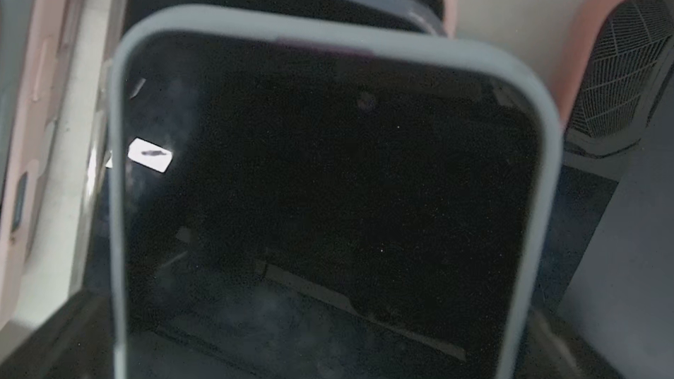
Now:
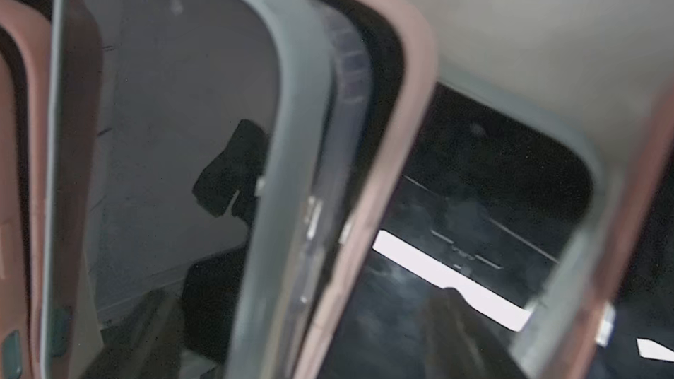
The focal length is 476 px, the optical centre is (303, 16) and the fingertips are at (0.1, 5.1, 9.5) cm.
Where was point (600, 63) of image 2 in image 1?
out of view
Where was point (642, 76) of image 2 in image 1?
[554, 1]
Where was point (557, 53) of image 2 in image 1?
out of view
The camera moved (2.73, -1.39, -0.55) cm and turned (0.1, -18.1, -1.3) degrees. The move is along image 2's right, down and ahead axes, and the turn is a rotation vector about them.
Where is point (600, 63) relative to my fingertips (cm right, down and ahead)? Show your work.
Match in image 1: out of view, so can't triangulate
Depth ≈ 10.8 cm
Right of the camera = (x − centre x) × depth / focal length = (600 − 303) × 10.8 / 476 = 6.7 cm
Down from the camera = (y − centre y) × depth / focal length = (63 − 16) × 10.8 / 476 = 1.1 cm
Offset = (right, down, depth) − fingertips = (6.7, 1.1, 10.8) − (0.1, 5.1, 9.5) = (6.6, -4.0, 1.3) cm
Between the fingers? no
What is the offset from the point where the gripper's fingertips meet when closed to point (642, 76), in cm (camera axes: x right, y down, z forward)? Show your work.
Match in image 1: (554, 1)
Lens distortion: small
Corrected for the turn = (554, 1) rotated by (-0.1, 18.1, 1.3) degrees = (795, 7)
Disparity in x = 795 − 642 = 153 px
Pixels from centre = 795 − 303 = 492 px
Depth = (focal length × move right − pixels from centre × move ahead) / disparity = (476 × 2.73 − 492 × (-0.55)) / 153 = (1299.48 − (-270.6)) / 153 = 1570.08 / 153 = 10.3 cm
Right of the camera = (x − centre x) × depth / focal length = (642 − 303) × 10.3 / 476 = 7.3 cm
Down from the camera = (y − centre y) × depth / focal length = (76 − 16) × 10.3 / 476 = 1.3 cm
Offset = (right, down, depth) − fingertips = (7.3, 1.3, 10.3) − (0.1, 5.1, 9.5) = (7.2, -3.8, 0.8) cm
Between the fingers? no
